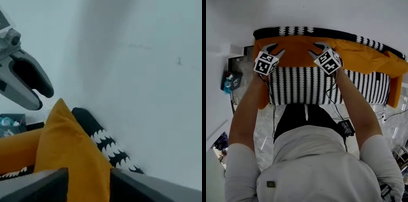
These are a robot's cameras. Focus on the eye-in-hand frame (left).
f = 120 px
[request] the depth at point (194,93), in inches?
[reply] 7.8 inches.
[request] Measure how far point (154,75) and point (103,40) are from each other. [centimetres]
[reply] 20.8 centimetres.
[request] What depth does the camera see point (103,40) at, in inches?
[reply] 14.9 inches.
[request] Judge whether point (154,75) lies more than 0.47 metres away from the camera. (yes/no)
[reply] No.
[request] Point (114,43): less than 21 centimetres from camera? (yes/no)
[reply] No.
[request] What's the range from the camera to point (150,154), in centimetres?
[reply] 29.9 centimetres.
